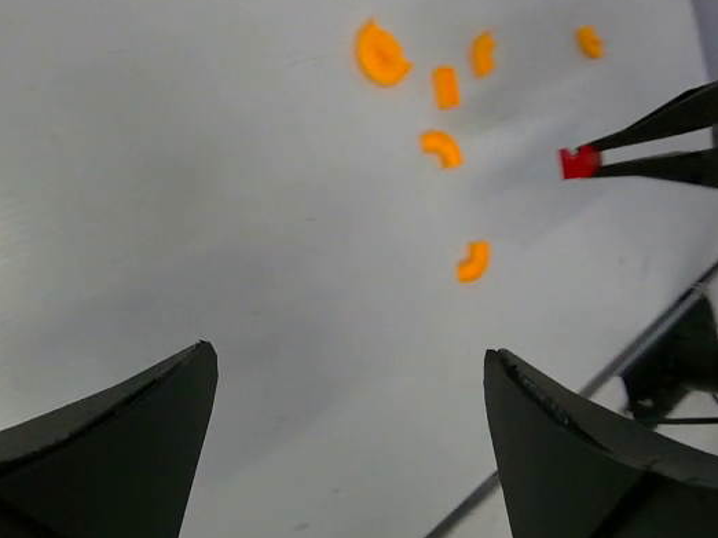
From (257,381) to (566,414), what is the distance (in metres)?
0.301

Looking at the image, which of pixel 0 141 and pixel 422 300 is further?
pixel 422 300

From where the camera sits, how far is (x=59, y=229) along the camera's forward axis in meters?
0.308

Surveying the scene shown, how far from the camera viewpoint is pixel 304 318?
0.390 meters

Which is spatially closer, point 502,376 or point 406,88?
point 502,376

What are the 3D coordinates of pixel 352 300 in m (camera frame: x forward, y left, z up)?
(0.412, 0.005, -0.024)

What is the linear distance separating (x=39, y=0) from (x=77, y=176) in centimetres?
9.7

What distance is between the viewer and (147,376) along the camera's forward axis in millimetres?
117

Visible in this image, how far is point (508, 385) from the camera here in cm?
12.5

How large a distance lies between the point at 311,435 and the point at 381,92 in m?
0.268

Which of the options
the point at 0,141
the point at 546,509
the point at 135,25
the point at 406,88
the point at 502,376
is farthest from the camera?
the point at 406,88

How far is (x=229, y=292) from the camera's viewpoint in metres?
0.361

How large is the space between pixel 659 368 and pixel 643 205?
0.191 m

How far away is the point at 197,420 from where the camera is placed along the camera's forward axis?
0.445 ft

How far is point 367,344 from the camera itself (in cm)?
41.9

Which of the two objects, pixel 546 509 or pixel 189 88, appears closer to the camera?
pixel 546 509

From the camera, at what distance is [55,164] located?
308mm

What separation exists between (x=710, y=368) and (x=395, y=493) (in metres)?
0.373

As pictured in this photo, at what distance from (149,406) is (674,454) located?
3.67 inches

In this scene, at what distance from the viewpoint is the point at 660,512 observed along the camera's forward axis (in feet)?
0.192

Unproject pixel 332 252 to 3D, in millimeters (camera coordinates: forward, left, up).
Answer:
(402, 20, 12)

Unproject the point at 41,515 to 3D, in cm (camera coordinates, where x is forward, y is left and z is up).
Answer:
(7.3, 4.4, -3.4)

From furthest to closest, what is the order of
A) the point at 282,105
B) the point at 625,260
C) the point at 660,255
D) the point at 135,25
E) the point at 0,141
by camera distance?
the point at 660,255, the point at 625,260, the point at 282,105, the point at 135,25, the point at 0,141
